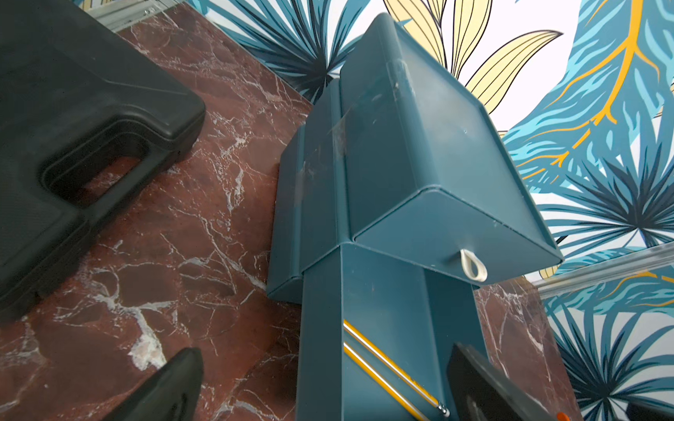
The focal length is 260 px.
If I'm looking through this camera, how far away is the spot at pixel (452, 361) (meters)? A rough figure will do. 0.10 meters
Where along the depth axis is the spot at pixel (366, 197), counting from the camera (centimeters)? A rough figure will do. 19 centimeters
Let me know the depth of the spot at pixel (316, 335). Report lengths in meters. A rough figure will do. 0.19 meters
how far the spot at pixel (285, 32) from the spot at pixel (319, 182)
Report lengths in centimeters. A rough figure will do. 37 centimeters
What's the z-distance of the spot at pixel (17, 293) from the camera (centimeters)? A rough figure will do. 15 centimeters
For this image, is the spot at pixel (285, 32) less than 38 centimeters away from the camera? No
